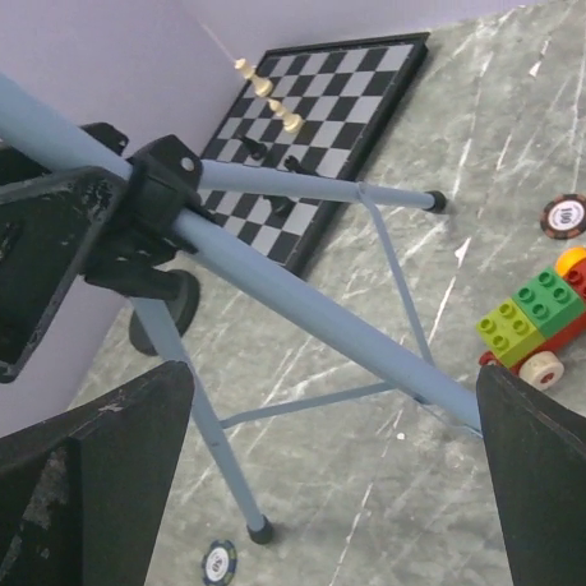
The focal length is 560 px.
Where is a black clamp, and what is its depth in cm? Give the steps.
Location: (138, 243)
Endpoints: (128, 297), (189, 149)
Apparent size = sqrt((189 - 128)**2 + (297 - 149)**2) = 160 px
Physical size ~ 6.8 cm
Distance = focal length * physical size / apparent size = 560 * 6.8 / 160 = 23.8 cm
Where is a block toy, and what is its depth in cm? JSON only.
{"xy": [578, 294], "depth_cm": 36.1}
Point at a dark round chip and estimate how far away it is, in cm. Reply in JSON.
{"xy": [567, 216], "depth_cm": 42.3}
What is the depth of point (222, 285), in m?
0.66
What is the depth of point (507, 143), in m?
0.49
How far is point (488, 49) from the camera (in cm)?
56.4
